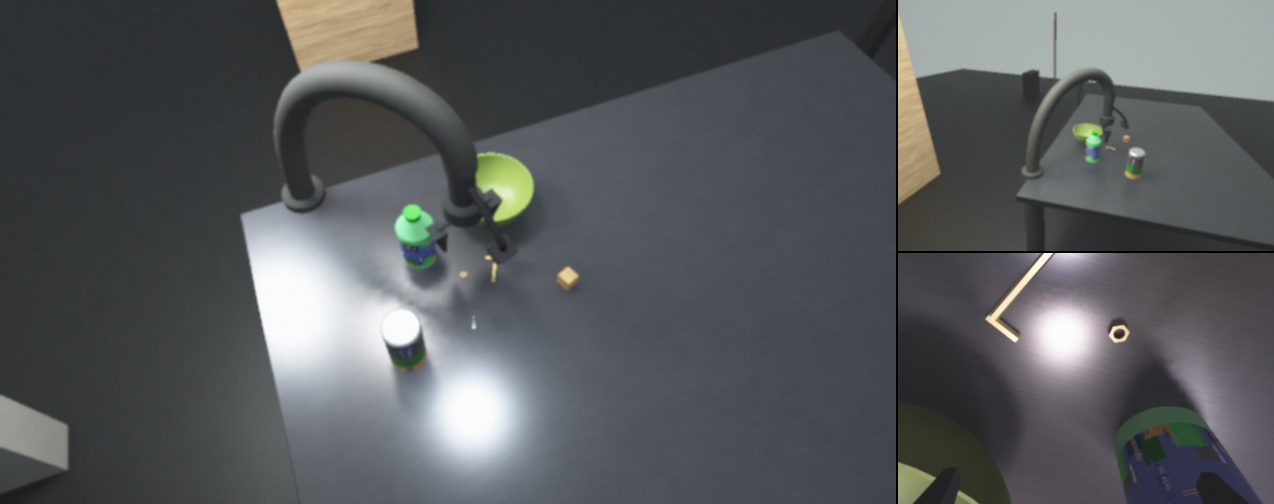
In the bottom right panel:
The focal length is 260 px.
Q1. so is the nut left of the tool tip or what
True or false?
A1. False

Q2. Along the direction of approach, how far does the hex key lie ahead of the tips? Reply in plain English.
A2. For the fingertips to be even with the hex key, the arm must advance 69mm.

Q3. Could you tell me the side and height adjustment to line the gripper up with the hex key? Reply in plain English.
A3. To line the gripper up with the hex key, it should move 28mm left and 51mm up.

Q4. How far must I push the gripper forward so the fingertips line up with the nut? Reply in plain English.
A4. The forward distance from the fingertips along the gripper's pointing direction to the nut is 71mm.

